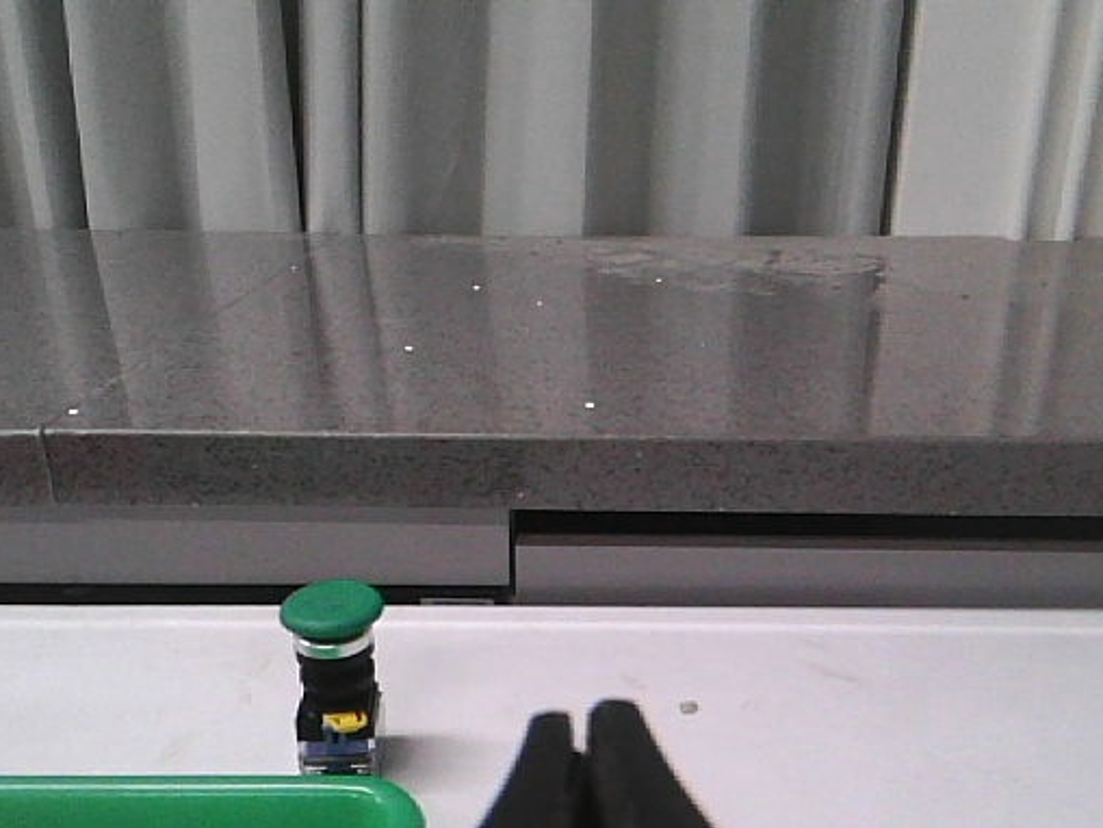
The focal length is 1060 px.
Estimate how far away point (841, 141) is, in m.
1.075
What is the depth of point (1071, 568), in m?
0.559
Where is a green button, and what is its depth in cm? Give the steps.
Location: (328, 612)
Opposite edges: (280, 610), (382, 610)
Apparent size = 382 − 280 = 102 px
Physical size ≈ 3.8 cm
Depth = focal length × physical size ÷ apparent size = 1060 × 3.8 ÷ 102 = 39.5 cm
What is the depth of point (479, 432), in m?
0.526
